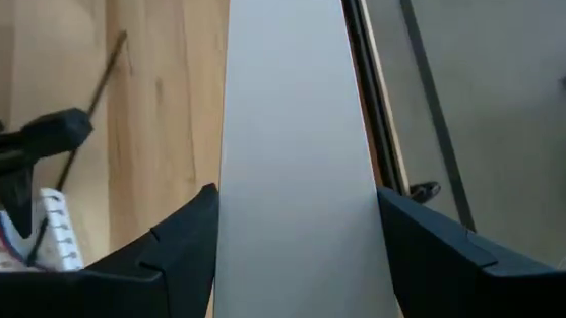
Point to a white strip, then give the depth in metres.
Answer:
(290, 101), 0.113 metres

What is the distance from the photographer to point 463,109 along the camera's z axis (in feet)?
5.115

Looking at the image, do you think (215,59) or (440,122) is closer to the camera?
(215,59)

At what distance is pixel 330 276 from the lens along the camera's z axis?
0.295 ft

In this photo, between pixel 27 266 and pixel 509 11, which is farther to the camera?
pixel 509 11

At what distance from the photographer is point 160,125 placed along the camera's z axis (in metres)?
0.379

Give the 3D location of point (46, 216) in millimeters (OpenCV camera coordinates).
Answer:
(-231, 57, 317)

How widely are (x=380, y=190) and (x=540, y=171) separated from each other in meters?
1.949

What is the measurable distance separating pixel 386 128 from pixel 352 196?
38.6 cm

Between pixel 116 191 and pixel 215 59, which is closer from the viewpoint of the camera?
pixel 116 191

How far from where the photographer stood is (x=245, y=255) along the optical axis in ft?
0.297

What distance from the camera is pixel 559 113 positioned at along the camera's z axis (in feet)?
5.795

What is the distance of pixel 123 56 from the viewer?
0.385 meters

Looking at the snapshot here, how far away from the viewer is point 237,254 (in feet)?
0.297

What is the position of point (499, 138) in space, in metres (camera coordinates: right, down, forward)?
(1.035, -0.098, 1.588)

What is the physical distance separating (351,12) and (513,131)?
5.040 feet

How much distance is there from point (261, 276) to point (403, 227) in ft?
0.130

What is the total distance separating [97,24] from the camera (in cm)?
38.4
